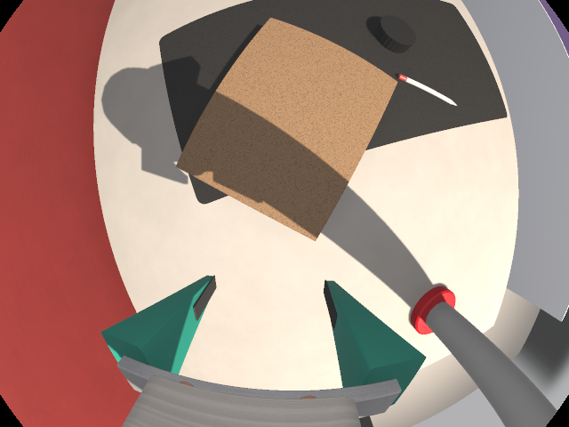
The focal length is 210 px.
Q: Distance of the surface at (x=325, y=42) from the lens?
A: 17.5 cm
Q: Judging by depth only, is the surface at (x=348, y=19) nearer to the viewer than the surface at (x=96, y=237)?
A: yes
Q: Straight-line distance, the pen near (x=425, y=88) to the box near (x=289, y=125)?
A: 21.6 cm
Q: Quick one: the surface at (x=217, y=245) nearer the lens than the box near (x=289, y=125)?
A: no
Q: Between the surface at (x=342, y=3) and the surface at (x=217, y=245), how far is it?
A: 40.3 cm
Q: How much is the distance from the surface at (x=292, y=275) to the surface at (x=325, y=42)?
A: 28.3 cm
